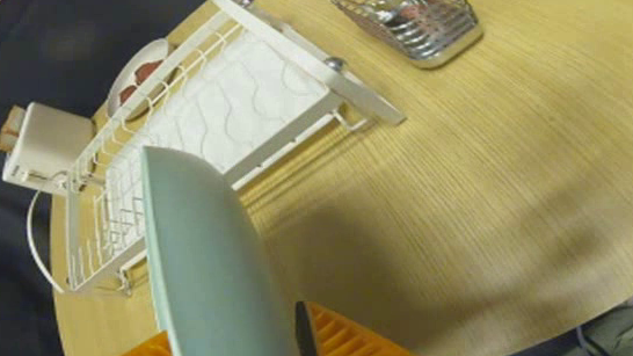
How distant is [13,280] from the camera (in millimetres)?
851

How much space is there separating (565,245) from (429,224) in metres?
0.090

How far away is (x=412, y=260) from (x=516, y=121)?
0.403 ft

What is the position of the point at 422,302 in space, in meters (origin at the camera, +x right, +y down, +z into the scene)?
(0.067, 0.085, 0.214)

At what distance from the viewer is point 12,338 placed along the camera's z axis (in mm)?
687

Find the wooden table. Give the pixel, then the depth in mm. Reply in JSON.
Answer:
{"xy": [544, 150], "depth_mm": 204}

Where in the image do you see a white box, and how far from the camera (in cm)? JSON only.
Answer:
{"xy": [46, 145], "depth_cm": 55.9}

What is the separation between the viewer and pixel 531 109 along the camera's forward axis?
0.219 meters

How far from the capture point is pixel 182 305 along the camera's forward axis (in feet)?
0.250

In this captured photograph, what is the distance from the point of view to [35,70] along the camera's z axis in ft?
2.148

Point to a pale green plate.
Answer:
(219,302)

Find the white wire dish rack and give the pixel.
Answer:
(219, 116)

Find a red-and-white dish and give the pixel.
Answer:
[140,75]

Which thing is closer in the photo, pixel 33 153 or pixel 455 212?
pixel 455 212

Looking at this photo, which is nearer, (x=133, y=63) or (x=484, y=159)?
(x=484, y=159)

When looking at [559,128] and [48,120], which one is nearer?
[559,128]

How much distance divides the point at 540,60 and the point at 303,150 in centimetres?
21.0

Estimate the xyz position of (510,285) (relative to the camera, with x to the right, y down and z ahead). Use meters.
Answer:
(0.112, 0.068, 0.187)

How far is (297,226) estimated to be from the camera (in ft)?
0.966

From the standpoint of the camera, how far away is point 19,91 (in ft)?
2.225

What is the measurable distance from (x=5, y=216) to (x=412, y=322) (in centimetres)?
119.7

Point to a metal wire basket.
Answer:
(405, 6)

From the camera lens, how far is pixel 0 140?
1.743 ft
